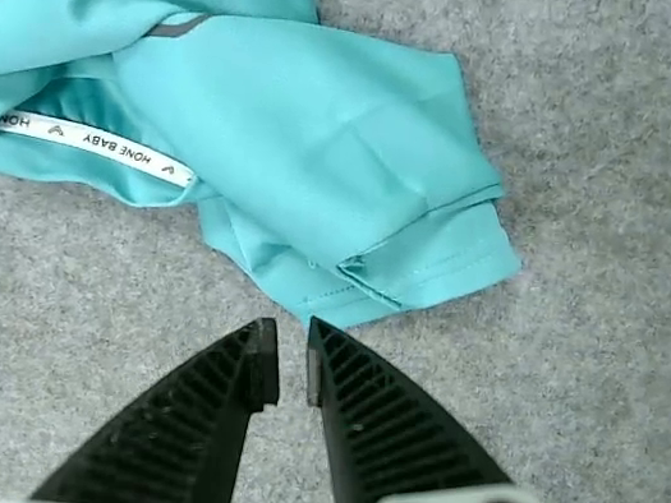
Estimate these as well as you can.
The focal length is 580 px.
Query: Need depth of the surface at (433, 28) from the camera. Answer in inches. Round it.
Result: 9 in
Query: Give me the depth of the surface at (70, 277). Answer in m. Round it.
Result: 0.26 m
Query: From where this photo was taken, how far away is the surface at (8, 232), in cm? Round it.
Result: 25 cm
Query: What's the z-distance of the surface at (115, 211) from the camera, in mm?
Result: 251 mm
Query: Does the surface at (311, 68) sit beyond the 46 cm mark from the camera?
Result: nope
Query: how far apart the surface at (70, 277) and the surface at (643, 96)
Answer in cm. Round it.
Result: 25 cm
